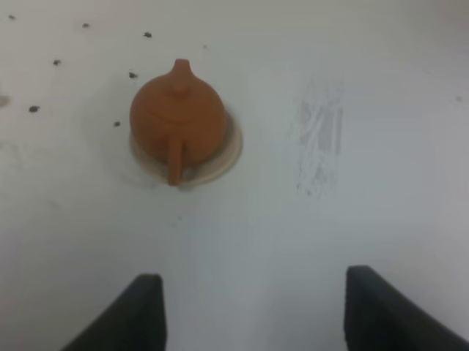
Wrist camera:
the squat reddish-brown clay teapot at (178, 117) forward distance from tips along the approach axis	273 millimeters
